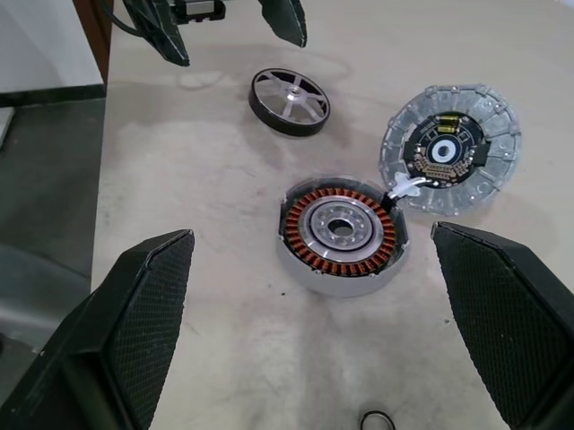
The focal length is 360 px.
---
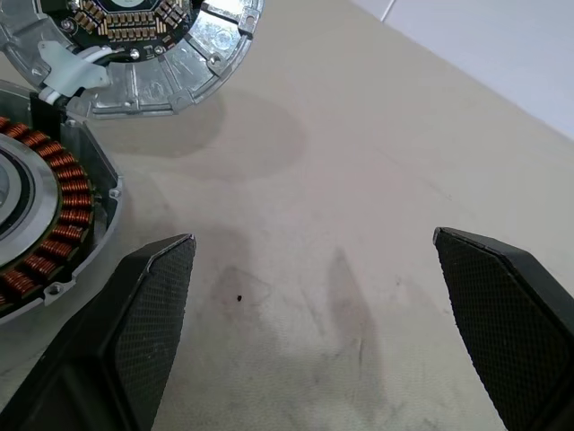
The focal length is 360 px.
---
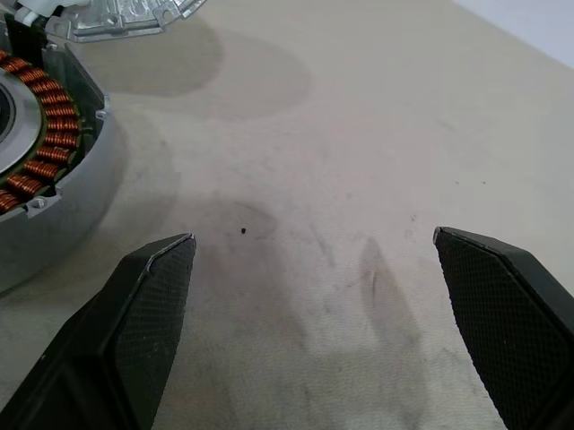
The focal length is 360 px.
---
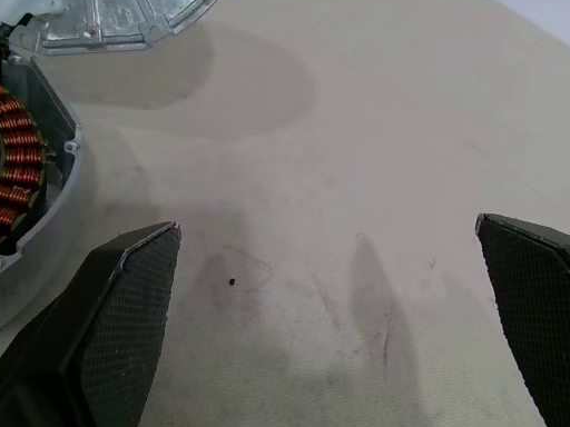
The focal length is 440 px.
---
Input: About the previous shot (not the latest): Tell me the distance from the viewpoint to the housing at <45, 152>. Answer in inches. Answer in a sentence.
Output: The depth of the housing at <45, 152> is 3.6 in.
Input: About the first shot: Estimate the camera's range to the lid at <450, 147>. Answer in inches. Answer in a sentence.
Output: The range from the camera to the lid at <450, 147> is 9.5 in.
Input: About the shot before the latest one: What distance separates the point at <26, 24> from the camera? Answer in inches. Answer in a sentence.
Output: The depth of the point at <26, 24> is 4.3 in.
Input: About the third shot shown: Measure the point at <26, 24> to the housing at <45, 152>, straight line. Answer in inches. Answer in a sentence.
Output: As the crow flies, the point at <26, 24> to the housing at <45, 152> is 1.9 in.
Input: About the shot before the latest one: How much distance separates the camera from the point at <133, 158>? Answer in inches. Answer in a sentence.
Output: The point at <133, 158> lies at roughly 5.0 in from the camera.
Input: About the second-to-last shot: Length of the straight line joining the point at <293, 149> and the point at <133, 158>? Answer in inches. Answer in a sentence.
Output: Going straight from the point at <293, 149> to the point at <133, 158> covers 2.6 in.
